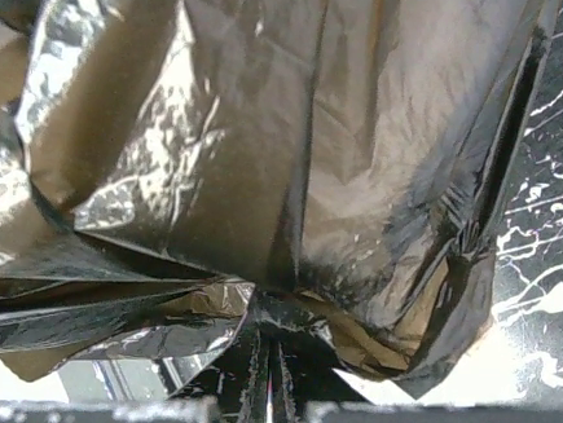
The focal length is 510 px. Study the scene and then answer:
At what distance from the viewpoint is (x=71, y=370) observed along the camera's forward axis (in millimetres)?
477

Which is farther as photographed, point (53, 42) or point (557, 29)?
point (557, 29)

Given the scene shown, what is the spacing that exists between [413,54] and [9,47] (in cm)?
7.2

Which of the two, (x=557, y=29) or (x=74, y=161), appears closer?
(x=74, y=161)

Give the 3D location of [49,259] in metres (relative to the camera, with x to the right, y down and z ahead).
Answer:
(-0.043, 0.009, 0.093)

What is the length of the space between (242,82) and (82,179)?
0.102 feet

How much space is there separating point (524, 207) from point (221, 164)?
257 mm

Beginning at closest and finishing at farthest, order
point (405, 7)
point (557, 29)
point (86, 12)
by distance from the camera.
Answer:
point (86, 12), point (405, 7), point (557, 29)

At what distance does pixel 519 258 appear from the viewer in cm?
29.6

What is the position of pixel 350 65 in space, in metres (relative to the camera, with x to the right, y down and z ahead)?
(0.012, -0.026, 0.095)

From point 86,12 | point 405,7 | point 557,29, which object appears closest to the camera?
point 86,12

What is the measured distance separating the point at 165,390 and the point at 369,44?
0.392 meters

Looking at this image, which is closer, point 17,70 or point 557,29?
point 17,70

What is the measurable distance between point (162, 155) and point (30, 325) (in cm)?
6.1

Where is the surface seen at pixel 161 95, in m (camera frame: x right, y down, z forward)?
(-0.019, -0.019, 0.083)

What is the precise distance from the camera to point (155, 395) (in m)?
0.427

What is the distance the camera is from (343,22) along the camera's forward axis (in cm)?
9.1

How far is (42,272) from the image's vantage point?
0.316ft

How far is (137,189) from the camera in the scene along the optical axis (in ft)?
0.286

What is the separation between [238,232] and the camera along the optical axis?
0.310 ft

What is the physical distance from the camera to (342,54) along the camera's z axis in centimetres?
9.3

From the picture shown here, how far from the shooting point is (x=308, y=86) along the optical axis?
9.0 cm
